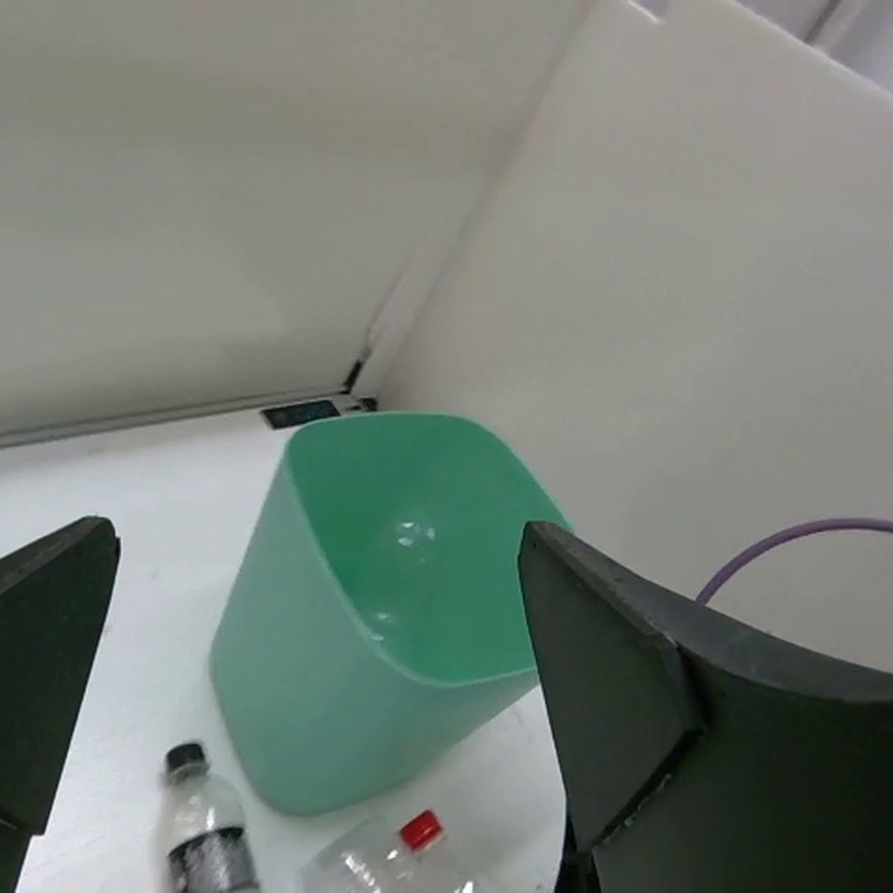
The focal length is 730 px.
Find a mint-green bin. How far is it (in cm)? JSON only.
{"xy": [309, 670], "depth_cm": 45.7}
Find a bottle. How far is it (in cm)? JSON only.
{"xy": [207, 847], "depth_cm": 48.5}
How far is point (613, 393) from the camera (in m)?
0.750
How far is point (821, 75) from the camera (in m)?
0.561
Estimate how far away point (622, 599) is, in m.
0.099
